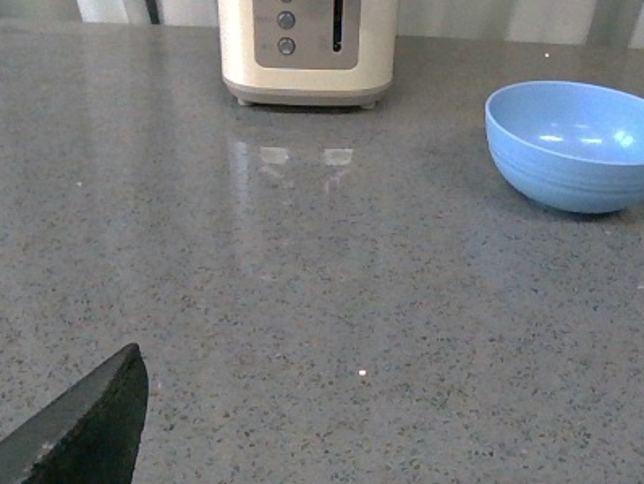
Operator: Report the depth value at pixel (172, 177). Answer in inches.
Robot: 18.2
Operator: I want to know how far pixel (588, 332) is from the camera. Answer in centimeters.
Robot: 33.2
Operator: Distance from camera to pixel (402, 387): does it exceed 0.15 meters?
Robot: yep
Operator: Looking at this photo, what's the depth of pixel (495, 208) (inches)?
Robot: 17.1
